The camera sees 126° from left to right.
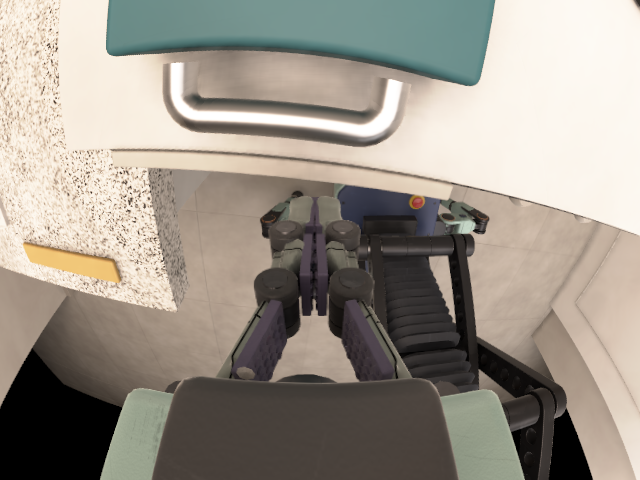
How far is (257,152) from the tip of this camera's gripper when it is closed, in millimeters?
64

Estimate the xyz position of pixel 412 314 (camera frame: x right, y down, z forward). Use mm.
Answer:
(182, 146, 539)

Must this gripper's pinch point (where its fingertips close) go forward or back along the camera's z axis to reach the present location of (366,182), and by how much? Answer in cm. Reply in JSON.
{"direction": "forward", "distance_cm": 3.2}

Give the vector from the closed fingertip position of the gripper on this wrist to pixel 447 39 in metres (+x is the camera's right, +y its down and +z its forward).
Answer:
(0.050, -0.072, -0.056)

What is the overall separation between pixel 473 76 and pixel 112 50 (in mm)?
148

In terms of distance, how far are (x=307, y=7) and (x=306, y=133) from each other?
0.166ft

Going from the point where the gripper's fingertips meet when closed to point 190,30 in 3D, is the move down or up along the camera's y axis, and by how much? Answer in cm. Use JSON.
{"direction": "up", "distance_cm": 7.5}

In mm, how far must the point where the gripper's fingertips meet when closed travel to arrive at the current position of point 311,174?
46

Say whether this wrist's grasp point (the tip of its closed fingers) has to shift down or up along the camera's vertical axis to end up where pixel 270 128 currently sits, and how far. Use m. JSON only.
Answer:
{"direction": "up", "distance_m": 0.041}

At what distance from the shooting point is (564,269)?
1363 mm

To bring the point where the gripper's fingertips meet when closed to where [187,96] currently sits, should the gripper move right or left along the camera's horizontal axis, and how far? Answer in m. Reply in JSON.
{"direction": "left", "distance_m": 0.053}

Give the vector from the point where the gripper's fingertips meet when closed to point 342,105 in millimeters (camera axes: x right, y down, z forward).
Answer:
(15, -71, 9)

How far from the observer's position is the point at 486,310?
152.4 cm

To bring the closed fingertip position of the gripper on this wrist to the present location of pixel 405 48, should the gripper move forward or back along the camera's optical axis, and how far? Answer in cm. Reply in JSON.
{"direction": "back", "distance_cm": 5.3}

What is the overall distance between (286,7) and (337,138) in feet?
0.185

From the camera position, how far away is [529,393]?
0.284 m

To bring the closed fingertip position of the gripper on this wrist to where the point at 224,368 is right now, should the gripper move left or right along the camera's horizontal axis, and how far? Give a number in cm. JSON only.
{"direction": "left", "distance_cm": 2.4}

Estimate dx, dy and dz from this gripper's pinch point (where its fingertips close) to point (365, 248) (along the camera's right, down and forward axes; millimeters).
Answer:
(91, 20, 420)

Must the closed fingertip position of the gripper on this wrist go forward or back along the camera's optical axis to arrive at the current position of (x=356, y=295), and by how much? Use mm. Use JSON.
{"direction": "back", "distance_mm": 51}

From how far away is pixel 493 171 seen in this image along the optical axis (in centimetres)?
16.8
